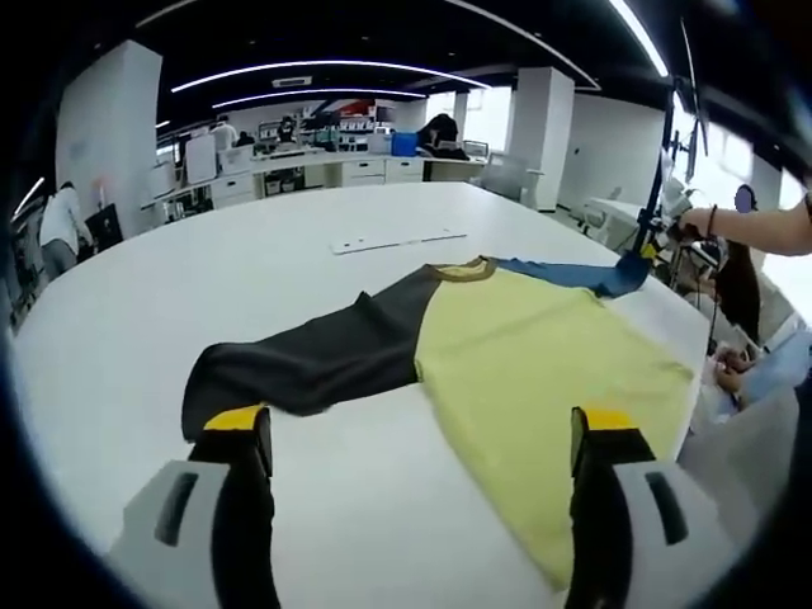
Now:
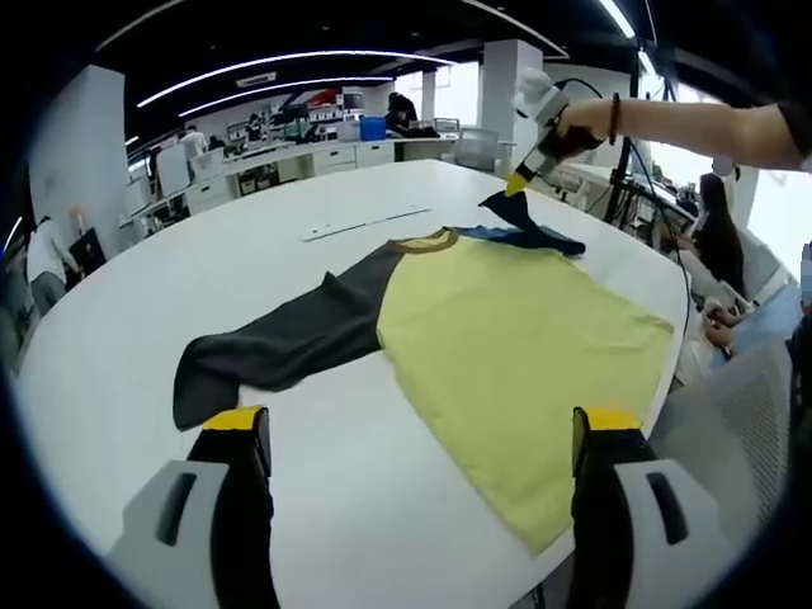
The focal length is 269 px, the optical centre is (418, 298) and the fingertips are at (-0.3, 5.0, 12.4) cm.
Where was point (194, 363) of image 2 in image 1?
[210, 372]
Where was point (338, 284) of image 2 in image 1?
[373, 306]
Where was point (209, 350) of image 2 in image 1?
[228, 360]
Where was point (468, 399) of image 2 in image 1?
[505, 439]
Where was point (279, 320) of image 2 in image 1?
[308, 337]
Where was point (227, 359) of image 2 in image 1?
[248, 373]
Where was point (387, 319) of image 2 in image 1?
[425, 349]
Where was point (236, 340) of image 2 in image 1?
[258, 353]
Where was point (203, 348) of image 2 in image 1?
[221, 356]
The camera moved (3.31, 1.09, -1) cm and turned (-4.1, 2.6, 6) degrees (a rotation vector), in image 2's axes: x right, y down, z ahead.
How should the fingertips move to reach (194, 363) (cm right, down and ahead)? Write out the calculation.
In image 1: (210, 372)
Lens distortion: too large to triangulate
Depth by eye ≈ 21.4 cm
Right of the camera ≈ -24.8 cm
Down from the camera ≈ 7.2 cm
Offset = (right, down, depth) − fingertips = (-24.8, 7.2, 21.4) − (-0.3, 5.0, 12.4) = (-24.5, 2.2, 9.0) cm
Between the fingers? no
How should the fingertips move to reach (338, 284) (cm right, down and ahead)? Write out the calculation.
In image 1: (373, 306)
Lens distortion: too large to triangulate
Depth by eye ≈ 33.7 cm
Right of the camera ≈ -10.4 cm
Down from the camera ≈ -1.8 cm
Offset = (right, down, depth) − fingertips = (-10.4, -1.8, 33.7) − (-0.3, 5.0, 12.4) = (-10.1, -6.8, 21.3) cm
Between the fingers? no
